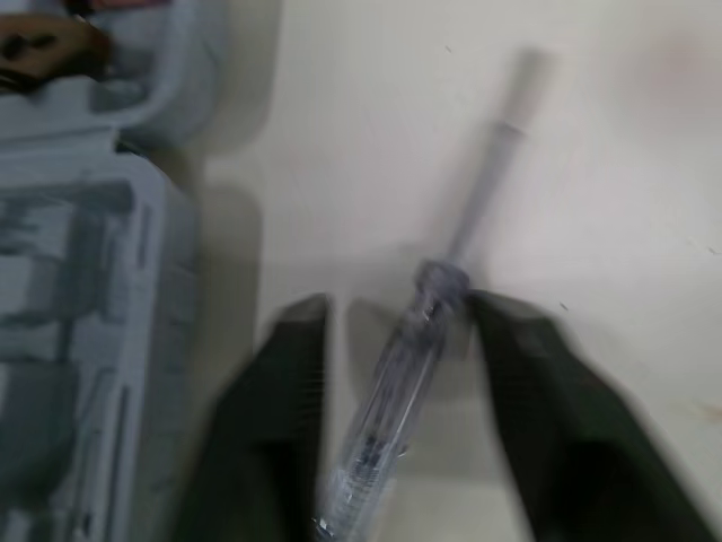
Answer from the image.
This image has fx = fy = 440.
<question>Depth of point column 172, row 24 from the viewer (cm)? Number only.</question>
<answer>11.4</answer>
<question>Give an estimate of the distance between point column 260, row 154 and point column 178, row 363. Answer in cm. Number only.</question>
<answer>6.0</answer>
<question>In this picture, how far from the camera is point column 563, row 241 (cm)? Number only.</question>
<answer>10.1</answer>
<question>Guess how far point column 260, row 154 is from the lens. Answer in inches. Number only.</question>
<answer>4.9</answer>
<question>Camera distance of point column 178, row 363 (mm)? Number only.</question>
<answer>111</answer>
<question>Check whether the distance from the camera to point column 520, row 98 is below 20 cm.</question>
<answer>Yes.</answer>
